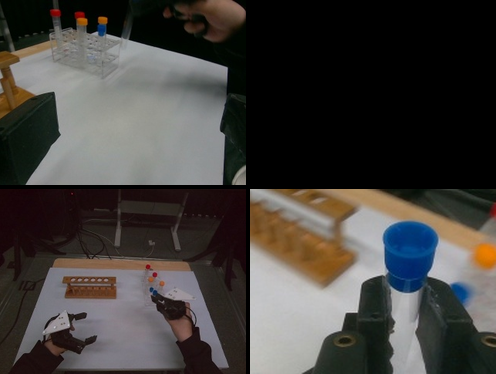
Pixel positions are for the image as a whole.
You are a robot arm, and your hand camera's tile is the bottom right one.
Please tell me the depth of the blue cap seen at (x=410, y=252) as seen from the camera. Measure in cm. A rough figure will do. 7 cm
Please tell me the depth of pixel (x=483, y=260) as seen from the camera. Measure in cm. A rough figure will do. 20 cm
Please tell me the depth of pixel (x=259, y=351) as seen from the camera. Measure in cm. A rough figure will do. 26 cm
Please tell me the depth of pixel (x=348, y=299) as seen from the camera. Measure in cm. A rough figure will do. 32 cm
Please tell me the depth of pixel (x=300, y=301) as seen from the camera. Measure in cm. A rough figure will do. 31 cm
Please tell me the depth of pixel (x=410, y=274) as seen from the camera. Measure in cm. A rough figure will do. 7 cm
